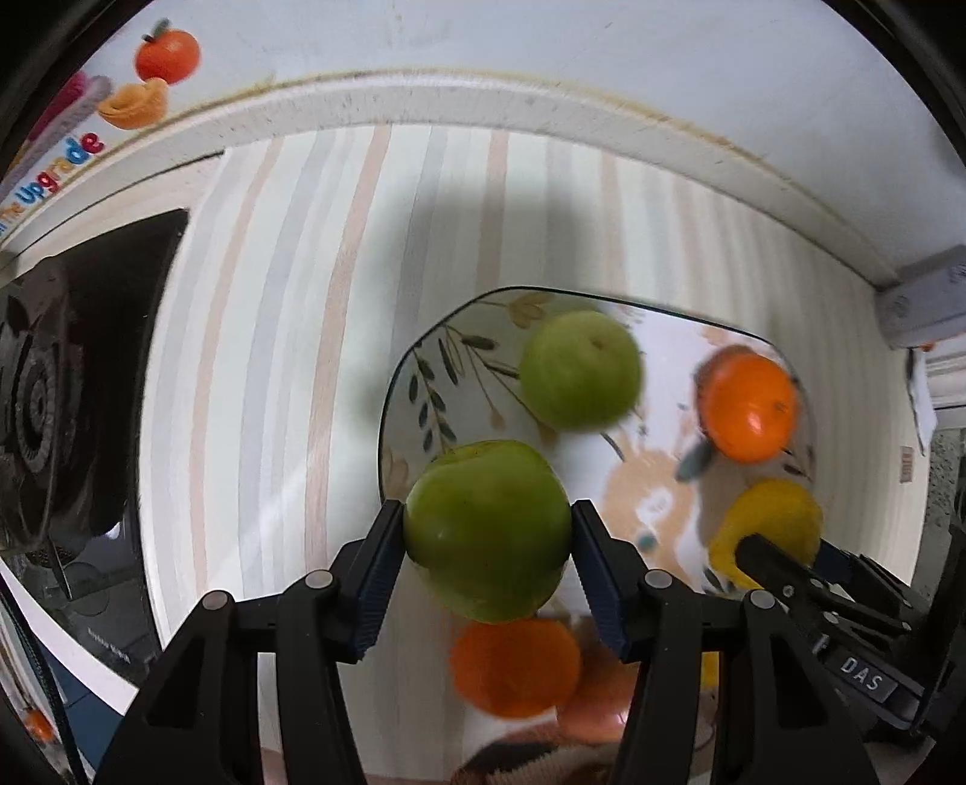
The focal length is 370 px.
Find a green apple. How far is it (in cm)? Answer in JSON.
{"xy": [488, 511], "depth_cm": 9.5}
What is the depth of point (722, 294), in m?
0.214
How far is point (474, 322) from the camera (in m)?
0.172
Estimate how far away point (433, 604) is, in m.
0.180
